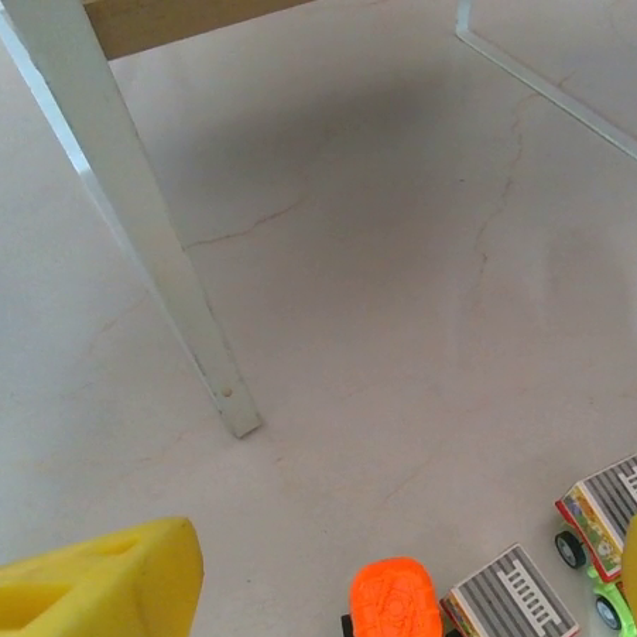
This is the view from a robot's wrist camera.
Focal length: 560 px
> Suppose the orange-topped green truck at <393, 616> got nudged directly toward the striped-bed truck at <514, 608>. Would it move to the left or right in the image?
right
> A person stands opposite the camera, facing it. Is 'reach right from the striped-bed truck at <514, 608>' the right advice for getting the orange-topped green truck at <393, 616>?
yes
